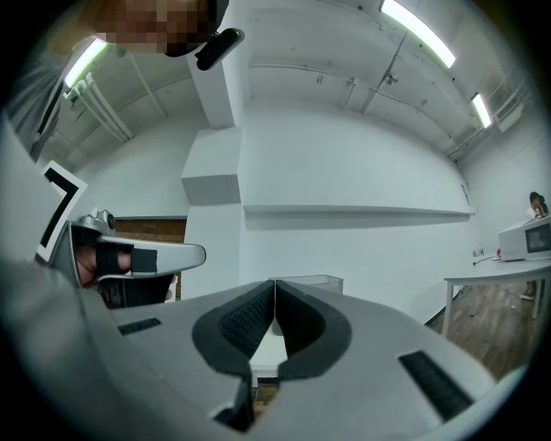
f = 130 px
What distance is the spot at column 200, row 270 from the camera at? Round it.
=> The camera is 71 centimetres from the spot at column 200, row 270.
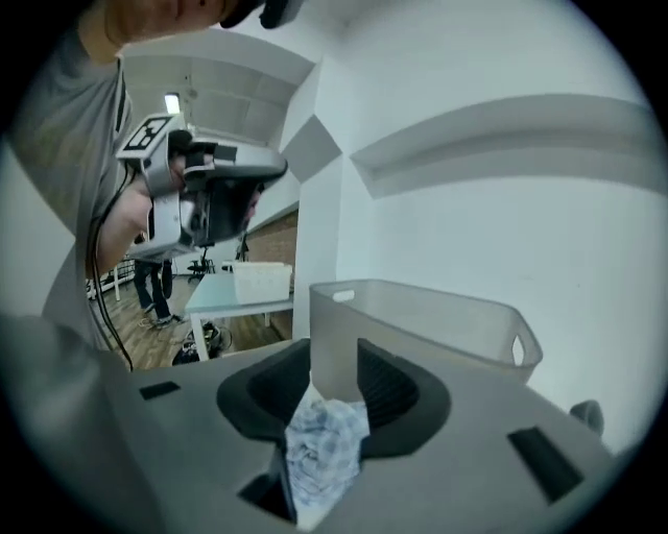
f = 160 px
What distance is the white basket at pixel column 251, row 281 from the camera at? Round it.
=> The camera is 81 centimetres from the white basket at pixel column 251, row 281.
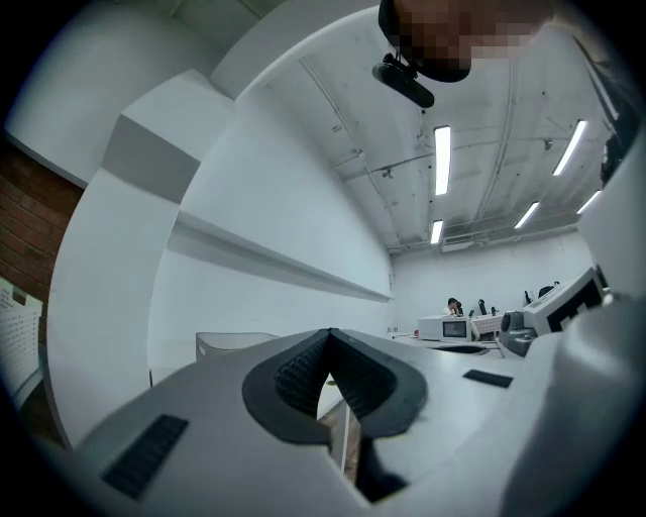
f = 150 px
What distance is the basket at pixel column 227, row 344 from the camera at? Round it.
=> The camera is 43 centimetres from the basket at pixel column 227, row 344.
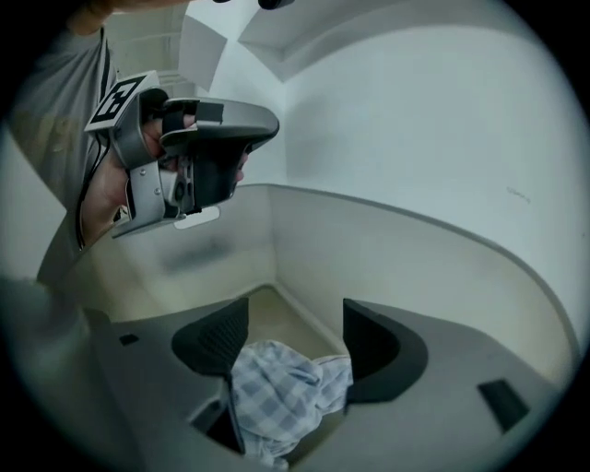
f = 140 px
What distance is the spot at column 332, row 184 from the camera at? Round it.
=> The camera is 35 centimetres from the spot at column 332, row 184.
